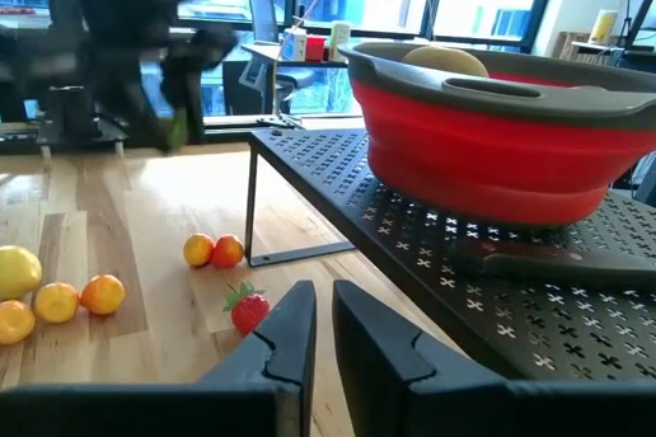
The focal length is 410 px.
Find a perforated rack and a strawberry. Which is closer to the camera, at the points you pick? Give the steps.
Perforated rack: at (540, 330), depth ≈ 15.3 cm
Strawberry: at (247, 304), depth ≈ 32.3 cm
Comparison: 15.3 < 32.3
Closer: perforated rack
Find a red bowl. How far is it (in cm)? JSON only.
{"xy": [504, 164], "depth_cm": 18.9}
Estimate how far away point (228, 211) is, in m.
0.520
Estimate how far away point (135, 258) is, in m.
0.413
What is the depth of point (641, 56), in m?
2.494
